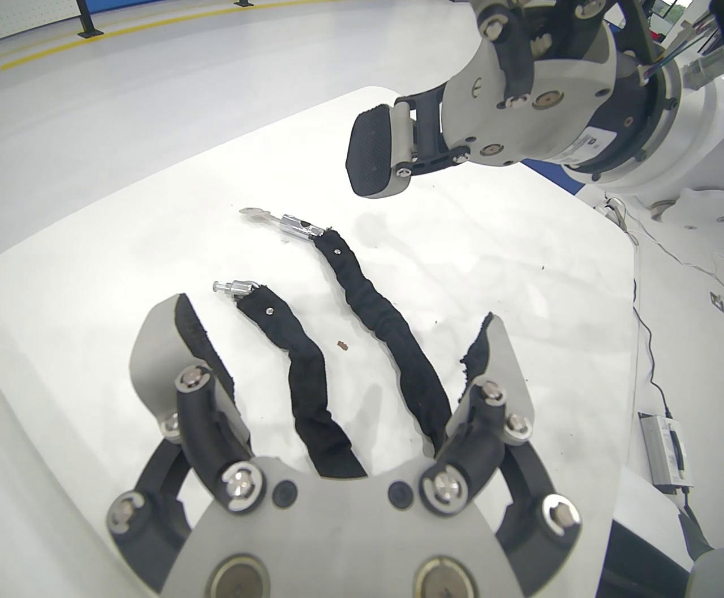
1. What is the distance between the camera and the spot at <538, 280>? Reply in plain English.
The distance from the camera to the spot at <538, 280> is 13.6 inches.
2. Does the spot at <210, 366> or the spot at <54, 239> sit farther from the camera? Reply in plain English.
Between the spot at <54, 239> and the spot at <210, 366>, the one that lies farther from the camera is the spot at <54, 239>.
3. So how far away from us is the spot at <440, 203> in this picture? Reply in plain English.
From the viewpoint of this photo, the spot at <440, 203> is 15.4 inches away.
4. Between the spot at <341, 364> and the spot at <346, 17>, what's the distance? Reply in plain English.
The actual distance between the spot at <341, 364> and the spot at <346, 17> is close to 151.5 inches.
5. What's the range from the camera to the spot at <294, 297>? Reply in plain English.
The distance between the lens and the spot at <294, 297> is 10.6 inches.
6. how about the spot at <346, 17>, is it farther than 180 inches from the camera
No
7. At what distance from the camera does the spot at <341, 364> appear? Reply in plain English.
The distance between the camera and the spot at <341, 364> comes out to 9.6 inches.
